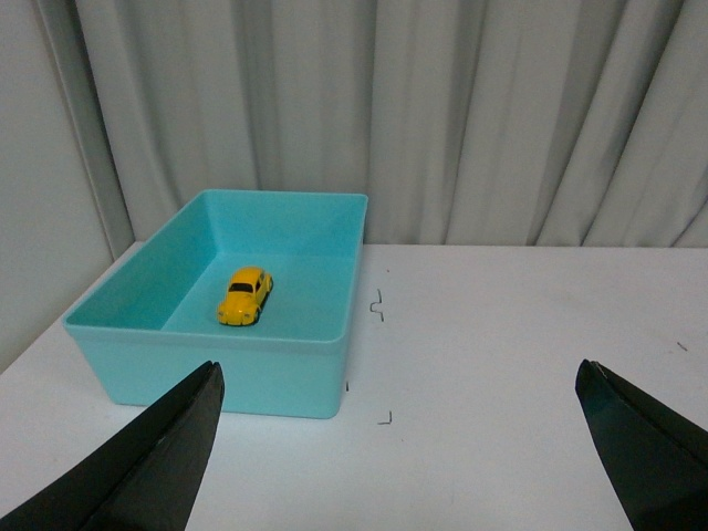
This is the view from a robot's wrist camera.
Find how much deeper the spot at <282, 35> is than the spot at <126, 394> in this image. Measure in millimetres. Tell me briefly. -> 108 mm farther.
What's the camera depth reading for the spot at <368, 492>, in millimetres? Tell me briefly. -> Estimated at 348 mm.
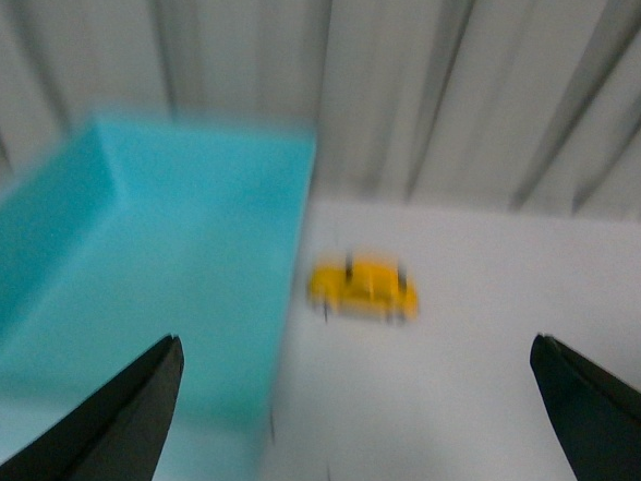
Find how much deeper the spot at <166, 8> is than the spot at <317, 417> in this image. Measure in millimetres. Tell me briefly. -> 92 mm farther.
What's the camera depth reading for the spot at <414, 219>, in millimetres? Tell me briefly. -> Estimated at 483 mm.
